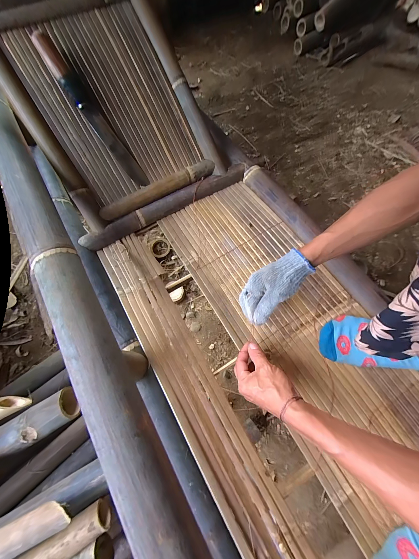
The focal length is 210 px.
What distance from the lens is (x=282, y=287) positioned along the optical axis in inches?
13.91

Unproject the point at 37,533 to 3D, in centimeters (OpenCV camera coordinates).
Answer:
(-26.6, 39.2, 33.1)

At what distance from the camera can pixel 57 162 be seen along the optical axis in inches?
19.85

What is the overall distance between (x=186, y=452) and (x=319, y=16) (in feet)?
6.63

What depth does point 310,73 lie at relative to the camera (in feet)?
4.38

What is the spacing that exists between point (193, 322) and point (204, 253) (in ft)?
1.13

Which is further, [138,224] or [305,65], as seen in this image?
[305,65]

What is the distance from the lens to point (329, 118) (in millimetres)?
1195

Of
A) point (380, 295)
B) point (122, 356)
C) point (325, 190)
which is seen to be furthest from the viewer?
point (325, 190)

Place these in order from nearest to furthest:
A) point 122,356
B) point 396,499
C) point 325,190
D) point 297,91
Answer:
point 396,499 → point 122,356 → point 325,190 → point 297,91

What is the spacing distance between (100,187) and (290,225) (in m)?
0.50

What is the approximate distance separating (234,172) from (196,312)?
49.1 cm

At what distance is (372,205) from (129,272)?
1.614 feet

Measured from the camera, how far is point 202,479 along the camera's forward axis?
1.199 ft

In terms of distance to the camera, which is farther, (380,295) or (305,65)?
(305,65)

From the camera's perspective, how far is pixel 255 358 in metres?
0.37

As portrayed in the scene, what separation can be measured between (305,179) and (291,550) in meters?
1.20

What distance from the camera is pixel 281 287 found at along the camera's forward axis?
1.161 ft

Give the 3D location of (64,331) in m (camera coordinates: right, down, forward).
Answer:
(-0.209, 0.075, 0.308)

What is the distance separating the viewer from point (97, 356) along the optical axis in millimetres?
301

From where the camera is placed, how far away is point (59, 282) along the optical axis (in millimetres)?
333

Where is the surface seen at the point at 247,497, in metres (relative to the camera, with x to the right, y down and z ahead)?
(0.064, 0.370, 0.363)

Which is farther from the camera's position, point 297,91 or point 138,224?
point 297,91
